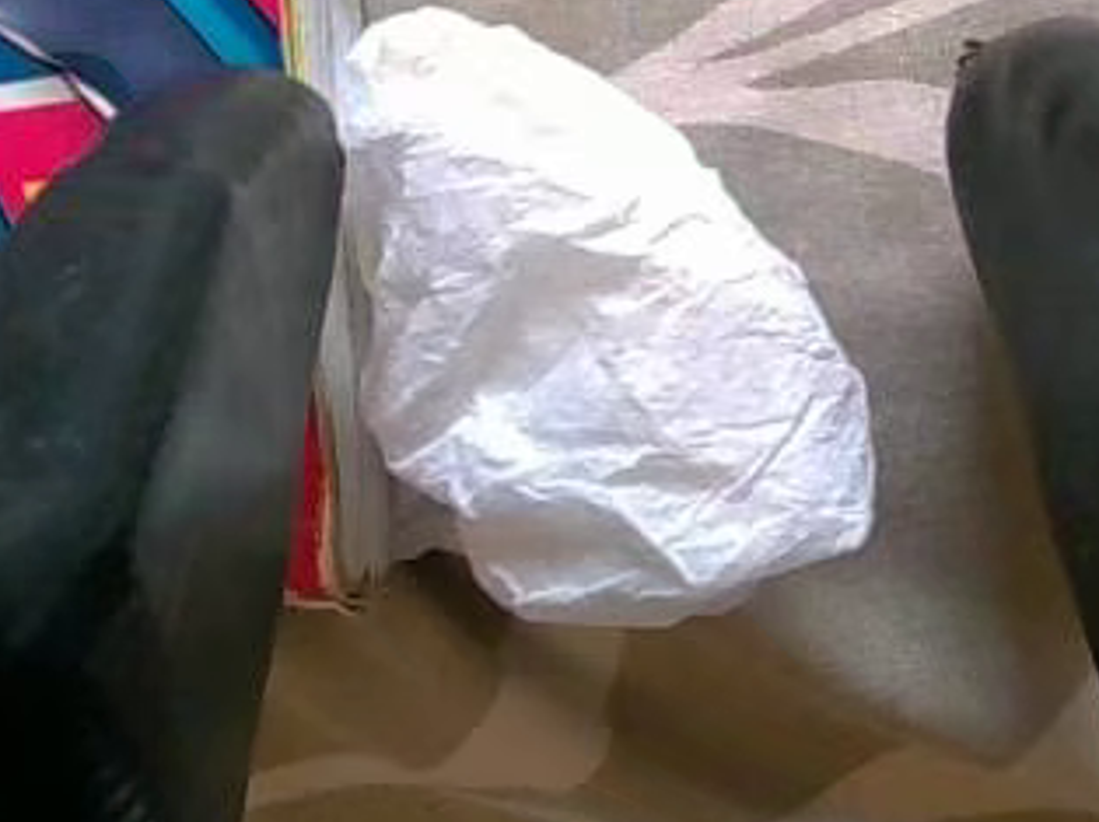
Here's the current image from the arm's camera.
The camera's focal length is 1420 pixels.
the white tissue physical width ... 3.2 centimeters
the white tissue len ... 5.1 centimeters
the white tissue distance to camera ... 9.9 centimeters
